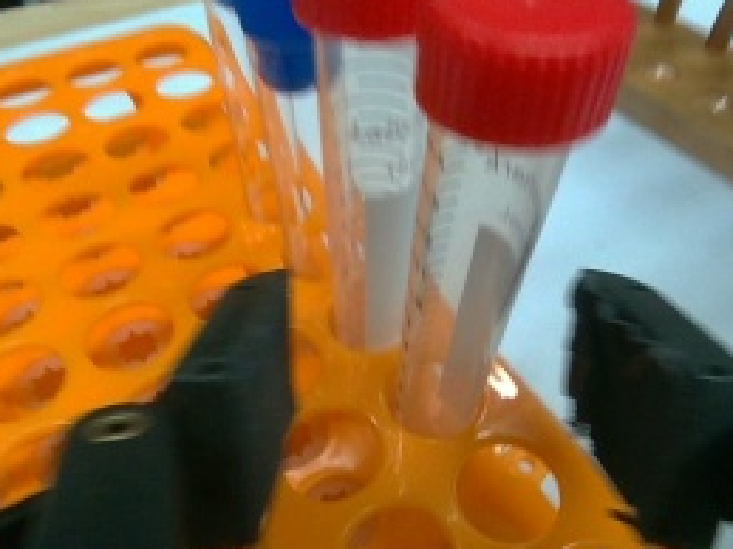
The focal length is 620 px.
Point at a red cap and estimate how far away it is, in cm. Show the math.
Location: (524, 26)
Edges: (421, 49), (625, 59)
Size in the image = √((625 − 421)² + (59 − 49)²) = 204 px
Actual size ≈ 1.9 cm
Depth = focal length × actual size ÷ size in the image = 620 × 1.9 ÷ 204 = 5.8 cm
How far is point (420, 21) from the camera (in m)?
0.062
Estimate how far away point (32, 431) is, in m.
0.113
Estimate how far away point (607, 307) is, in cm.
8.7
